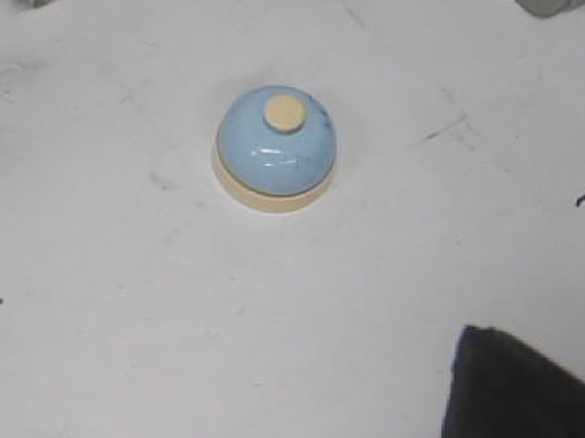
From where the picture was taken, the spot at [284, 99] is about 376 millimetres away.
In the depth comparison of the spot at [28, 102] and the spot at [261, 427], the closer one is the spot at [261, 427].
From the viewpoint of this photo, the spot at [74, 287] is 362 millimetres away.
